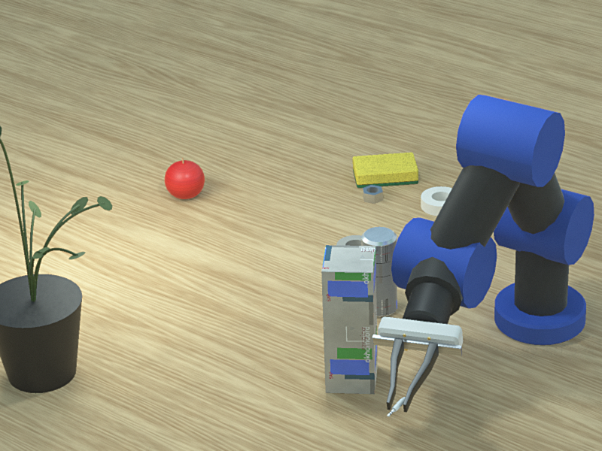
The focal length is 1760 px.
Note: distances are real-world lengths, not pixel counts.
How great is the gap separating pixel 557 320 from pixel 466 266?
0.257 meters

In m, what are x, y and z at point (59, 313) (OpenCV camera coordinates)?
(-0.341, 0.124, 2.484)

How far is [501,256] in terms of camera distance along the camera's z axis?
281.7 cm

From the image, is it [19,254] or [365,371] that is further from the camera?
[19,254]

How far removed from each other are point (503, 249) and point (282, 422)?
568 mm

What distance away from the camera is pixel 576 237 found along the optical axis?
2.533 metres

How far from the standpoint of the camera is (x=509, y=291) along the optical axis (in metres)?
2.664

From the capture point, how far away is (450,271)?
7.909ft

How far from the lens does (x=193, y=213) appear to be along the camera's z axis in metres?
2.972

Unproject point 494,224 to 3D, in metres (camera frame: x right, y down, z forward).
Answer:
(0.266, -0.002, 2.415)

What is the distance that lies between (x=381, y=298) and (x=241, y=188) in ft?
1.567

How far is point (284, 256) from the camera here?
2.840m

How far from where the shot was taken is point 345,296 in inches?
95.54

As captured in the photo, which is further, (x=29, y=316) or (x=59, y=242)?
(x=59, y=242)

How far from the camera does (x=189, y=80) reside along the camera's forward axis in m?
3.419

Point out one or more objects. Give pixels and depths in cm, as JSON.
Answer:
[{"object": "box", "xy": [349, 319], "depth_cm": 244.5}, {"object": "sponge", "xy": [385, 170], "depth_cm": 302.2}]

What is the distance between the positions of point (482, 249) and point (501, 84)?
979 mm
